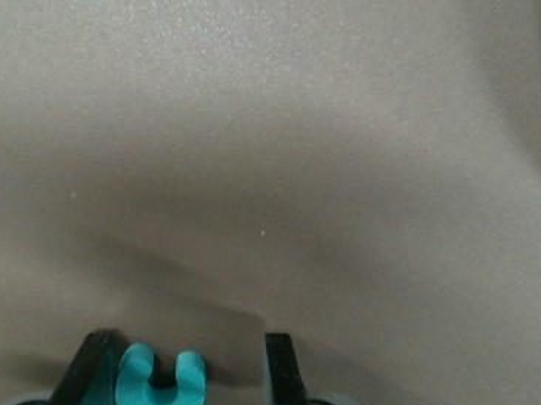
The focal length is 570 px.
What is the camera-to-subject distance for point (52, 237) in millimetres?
154

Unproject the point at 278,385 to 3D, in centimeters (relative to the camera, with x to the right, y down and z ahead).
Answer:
(0.2, 4.1, 13.5)

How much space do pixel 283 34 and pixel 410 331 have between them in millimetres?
92

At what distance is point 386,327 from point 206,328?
0.052 metres

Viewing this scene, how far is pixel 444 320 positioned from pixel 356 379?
1.20 inches

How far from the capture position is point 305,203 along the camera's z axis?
161mm

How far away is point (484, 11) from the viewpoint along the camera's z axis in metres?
0.156

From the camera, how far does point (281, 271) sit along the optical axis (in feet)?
0.538

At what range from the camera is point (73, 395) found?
12.8cm

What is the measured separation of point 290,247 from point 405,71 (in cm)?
5.8

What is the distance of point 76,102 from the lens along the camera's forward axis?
147 millimetres

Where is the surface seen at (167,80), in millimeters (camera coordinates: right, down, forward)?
(-27, -33, 149)

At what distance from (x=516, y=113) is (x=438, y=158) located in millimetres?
25

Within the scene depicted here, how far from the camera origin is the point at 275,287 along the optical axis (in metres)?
0.165

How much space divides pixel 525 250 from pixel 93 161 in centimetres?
12.5

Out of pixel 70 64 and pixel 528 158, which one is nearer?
pixel 70 64

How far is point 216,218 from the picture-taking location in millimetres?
159

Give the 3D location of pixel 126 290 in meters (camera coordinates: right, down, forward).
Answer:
(-0.040, 0.024, 0.160)

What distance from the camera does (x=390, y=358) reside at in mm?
174
